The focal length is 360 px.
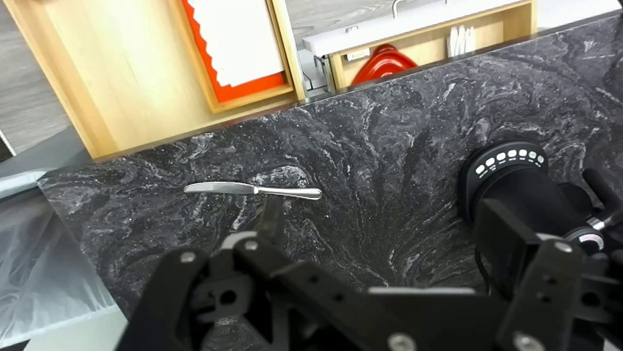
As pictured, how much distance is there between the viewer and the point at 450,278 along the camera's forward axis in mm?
767

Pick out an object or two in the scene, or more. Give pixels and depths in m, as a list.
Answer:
- smaller open drawer [433, 48]: 0.708 m

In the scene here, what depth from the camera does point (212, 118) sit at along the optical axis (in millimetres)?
688

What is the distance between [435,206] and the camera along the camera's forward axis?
27.00 inches

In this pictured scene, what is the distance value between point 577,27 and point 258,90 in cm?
55.3

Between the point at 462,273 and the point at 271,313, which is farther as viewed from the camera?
the point at 462,273

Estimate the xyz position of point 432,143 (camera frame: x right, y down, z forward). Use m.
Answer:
(0.210, -0.059, 0.630)

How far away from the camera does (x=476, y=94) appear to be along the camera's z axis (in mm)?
607

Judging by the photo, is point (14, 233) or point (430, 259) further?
point (14, 233)

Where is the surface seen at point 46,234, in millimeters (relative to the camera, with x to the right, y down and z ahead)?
(-759, 165, 1018)

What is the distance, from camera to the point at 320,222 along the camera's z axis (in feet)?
2.148

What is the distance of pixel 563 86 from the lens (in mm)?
630

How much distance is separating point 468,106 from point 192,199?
49.4 centimetres

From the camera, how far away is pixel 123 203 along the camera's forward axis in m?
0.574

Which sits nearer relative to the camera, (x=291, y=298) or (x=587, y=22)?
(x=291, y=298)

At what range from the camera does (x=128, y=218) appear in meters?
0.587

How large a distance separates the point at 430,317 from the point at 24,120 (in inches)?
64.26

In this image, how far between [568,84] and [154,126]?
2.492 ft
